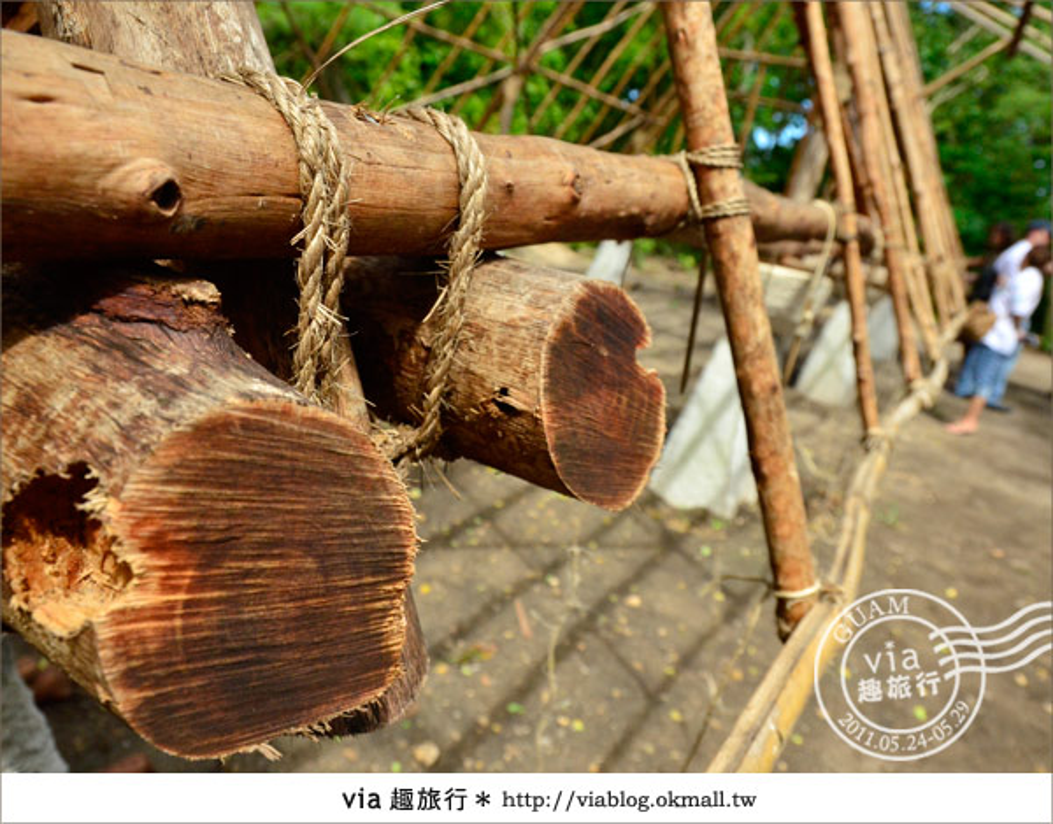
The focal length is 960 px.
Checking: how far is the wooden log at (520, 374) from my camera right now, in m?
0.58
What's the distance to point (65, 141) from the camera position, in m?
0.43
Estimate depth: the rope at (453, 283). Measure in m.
0.59
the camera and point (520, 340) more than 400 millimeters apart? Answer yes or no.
yes
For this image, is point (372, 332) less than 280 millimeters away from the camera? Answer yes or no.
no
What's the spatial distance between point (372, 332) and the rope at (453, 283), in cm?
9
